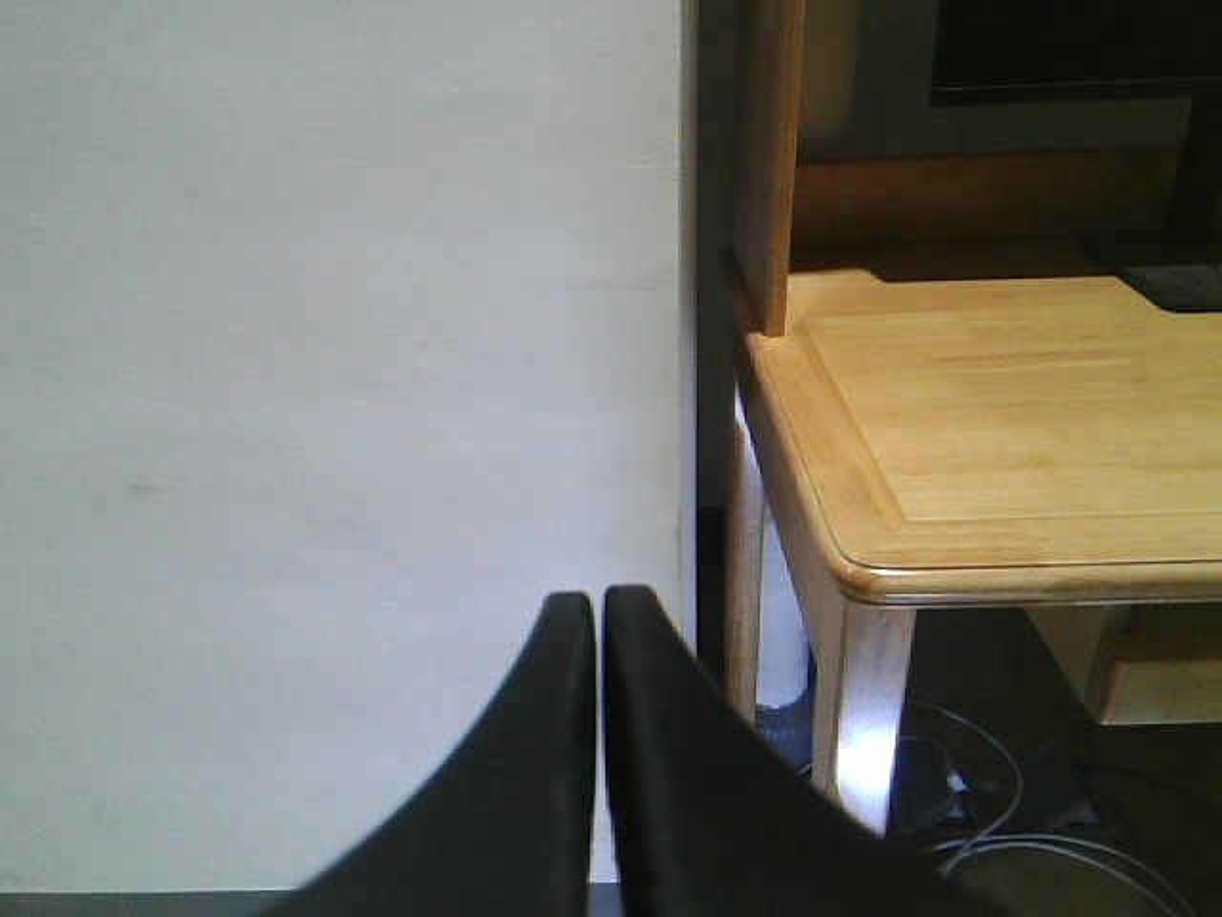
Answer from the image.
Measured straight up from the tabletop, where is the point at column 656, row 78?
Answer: 19.2cm
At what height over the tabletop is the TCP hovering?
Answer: 21.0cm
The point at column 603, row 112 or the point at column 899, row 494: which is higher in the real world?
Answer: The point at column 603, row 112
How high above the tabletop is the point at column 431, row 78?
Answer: 20.0cm
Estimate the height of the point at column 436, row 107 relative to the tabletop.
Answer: 18.1cm
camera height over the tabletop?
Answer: 29.3cm
